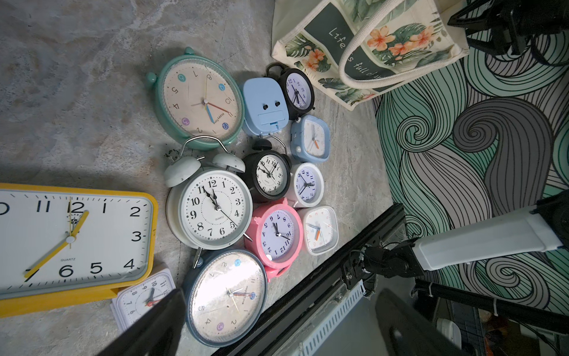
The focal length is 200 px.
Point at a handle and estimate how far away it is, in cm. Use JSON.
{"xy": [407, 76], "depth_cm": 45.2}
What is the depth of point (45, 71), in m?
0.221
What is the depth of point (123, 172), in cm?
25.5
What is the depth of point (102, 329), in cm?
23.0
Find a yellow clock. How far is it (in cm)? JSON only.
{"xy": [78, 236], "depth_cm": 20.5}
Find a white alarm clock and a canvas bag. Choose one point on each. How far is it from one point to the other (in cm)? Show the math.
White alarm clock: pixel (305, 193), depth ≈ 41.2 cm
Canvas bag: pixel (376, 55), depth ≈ 40.9 cm
Gap in the image plane ≈ 30.4 cm
Depth gap = 41.2 - 40.9 = 0.3 cm
Distance = √(gap in the image plane² + depth gap²) = √(30.4² + 0.3²) = 30.4 cm
